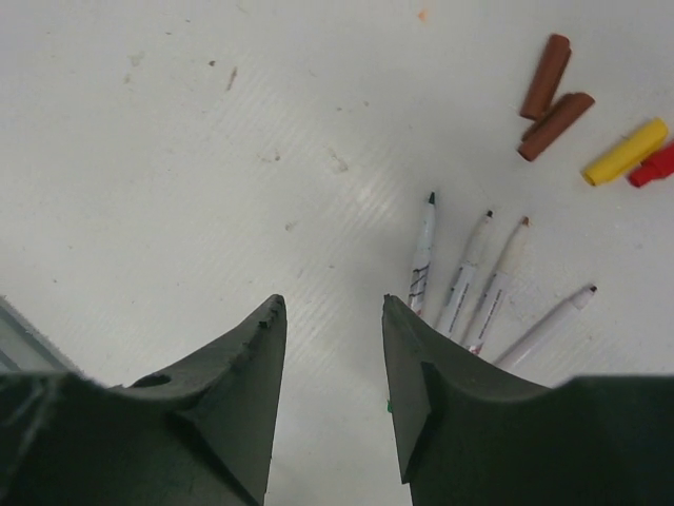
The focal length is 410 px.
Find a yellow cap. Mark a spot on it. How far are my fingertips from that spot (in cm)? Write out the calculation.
Where the fingertips would meet: at (334, 304), depth: about 14.9 cm
Yellow cap: at (649, 137), depth: about 20.6 cm
Ahead = object depth - fingertip depth = 20.6 - 14.9 = 5.7 cm
Right of the fingertips: about 15.9 cm
Down from the fingertips: about -7.8 cm
Straight-line distance = sqrt(ahead^2 + right^2 + down^2) = sqrt(5.7^2 + 15.9^2 + (-7.8)^2) = 18.6 cm
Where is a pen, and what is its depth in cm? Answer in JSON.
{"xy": [480, 237], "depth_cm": 23.5}
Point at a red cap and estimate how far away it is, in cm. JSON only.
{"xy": [658, 166], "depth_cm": 20.7}
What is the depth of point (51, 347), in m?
0.300
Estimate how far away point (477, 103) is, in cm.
22.9
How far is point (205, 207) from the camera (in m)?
0.265
